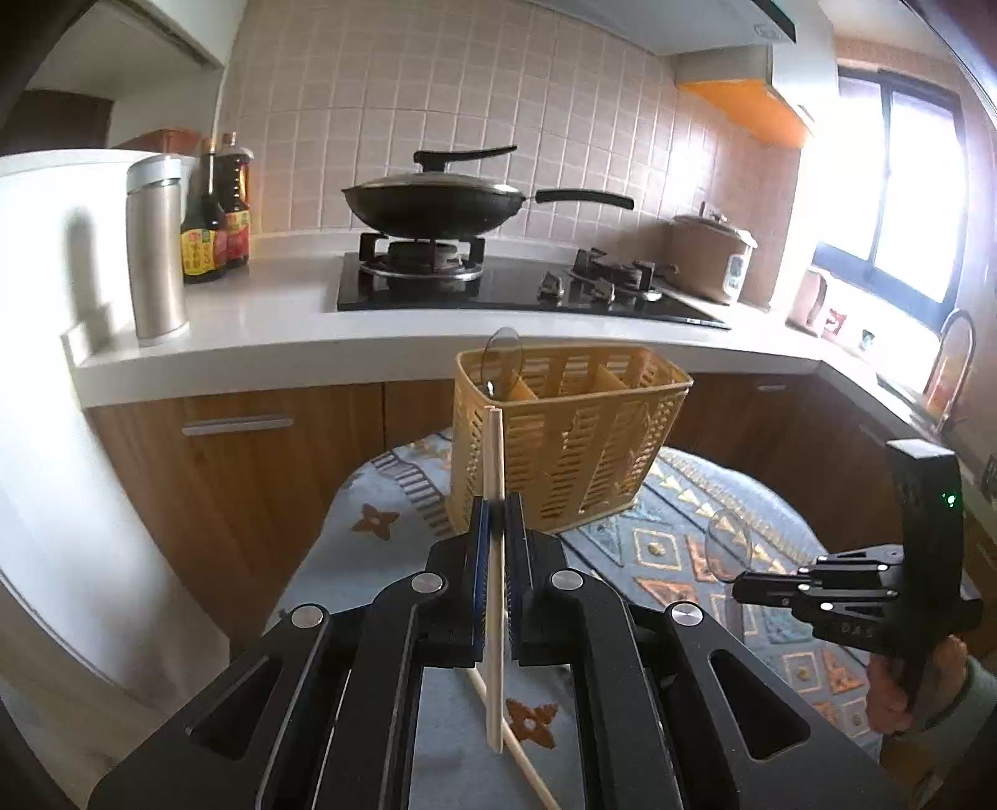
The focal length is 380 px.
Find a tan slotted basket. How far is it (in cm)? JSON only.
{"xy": [590, 420], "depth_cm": 25.3}
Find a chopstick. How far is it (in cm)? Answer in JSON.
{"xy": [493, 451], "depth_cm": 13.6}
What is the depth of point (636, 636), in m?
0.064
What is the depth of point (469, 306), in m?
0.472
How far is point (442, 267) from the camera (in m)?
0.599
